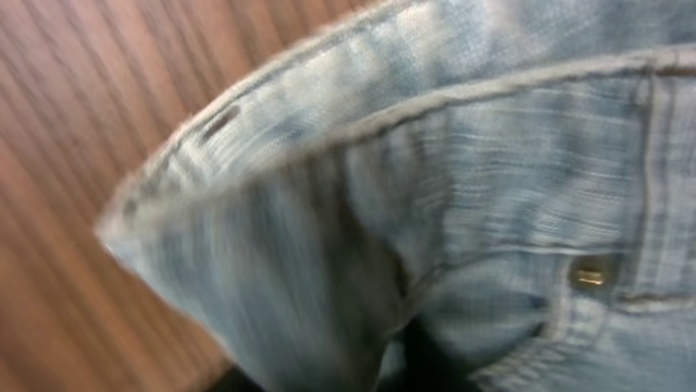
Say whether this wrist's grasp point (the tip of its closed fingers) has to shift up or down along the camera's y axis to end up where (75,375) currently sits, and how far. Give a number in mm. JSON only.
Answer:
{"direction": "down", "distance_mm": 23}

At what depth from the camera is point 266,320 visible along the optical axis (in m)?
0.085

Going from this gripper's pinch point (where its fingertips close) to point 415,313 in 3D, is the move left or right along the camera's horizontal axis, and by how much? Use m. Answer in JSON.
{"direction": "right", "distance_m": 0.019}

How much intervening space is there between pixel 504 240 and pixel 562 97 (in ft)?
0.109

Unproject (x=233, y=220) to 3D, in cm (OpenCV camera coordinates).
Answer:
(-2.7, 0.6, 8.2)

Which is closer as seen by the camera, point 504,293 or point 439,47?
point 439,47

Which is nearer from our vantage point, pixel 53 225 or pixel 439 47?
pixel 439 47

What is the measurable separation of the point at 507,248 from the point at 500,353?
34mm

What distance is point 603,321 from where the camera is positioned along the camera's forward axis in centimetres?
9.1

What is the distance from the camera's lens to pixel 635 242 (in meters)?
0.082

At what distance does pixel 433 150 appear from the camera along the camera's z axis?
0.076 meters

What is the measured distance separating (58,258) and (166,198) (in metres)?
0.041

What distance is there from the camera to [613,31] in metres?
0.067

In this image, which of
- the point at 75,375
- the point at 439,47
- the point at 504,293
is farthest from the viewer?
the point at 75,375

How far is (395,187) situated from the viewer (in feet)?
0.262

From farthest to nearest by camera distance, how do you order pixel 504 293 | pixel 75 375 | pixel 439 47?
pixel 75 375 > pixel 504 293 > pixel 439 47

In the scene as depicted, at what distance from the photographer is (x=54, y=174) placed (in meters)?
0.085

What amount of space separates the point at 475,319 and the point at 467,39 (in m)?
0.068

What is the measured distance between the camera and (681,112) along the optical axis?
0.072m

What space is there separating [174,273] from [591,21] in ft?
0.352

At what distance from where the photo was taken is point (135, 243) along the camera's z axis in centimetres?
8.8

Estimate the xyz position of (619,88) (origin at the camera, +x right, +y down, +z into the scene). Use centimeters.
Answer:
(5.4, -2.2, 7.0)

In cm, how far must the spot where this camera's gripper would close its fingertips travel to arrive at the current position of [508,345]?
4.5

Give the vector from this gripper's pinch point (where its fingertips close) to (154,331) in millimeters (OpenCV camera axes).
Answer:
(-56, 6, 8)

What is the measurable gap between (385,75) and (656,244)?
0.075 metres

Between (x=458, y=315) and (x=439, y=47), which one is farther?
(x=458, y=315)

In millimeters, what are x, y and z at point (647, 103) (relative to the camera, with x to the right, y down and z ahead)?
(61, -19, 71)
